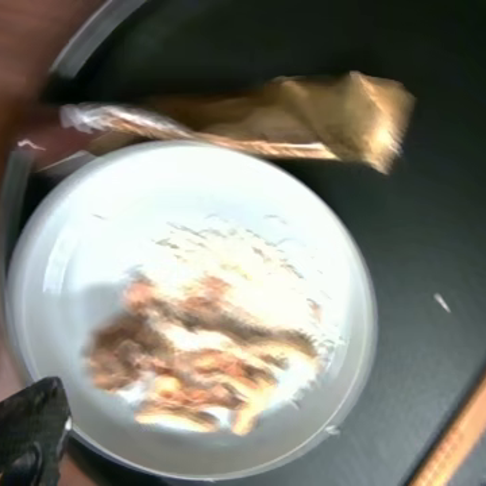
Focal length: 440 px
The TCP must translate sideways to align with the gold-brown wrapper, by twenty-two millimetres right.
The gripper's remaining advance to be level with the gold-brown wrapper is one hundred thirty-two millimetres.
